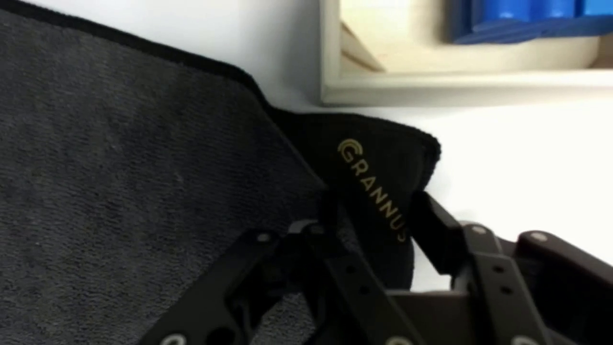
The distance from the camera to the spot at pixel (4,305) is 17.0 cm.
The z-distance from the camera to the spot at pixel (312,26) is 16.7 cm.
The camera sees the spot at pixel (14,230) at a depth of 16.8 cm.
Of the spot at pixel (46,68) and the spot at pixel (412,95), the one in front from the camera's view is the spot at pixel (412,95).
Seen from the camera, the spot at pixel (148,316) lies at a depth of 16.9 cm.
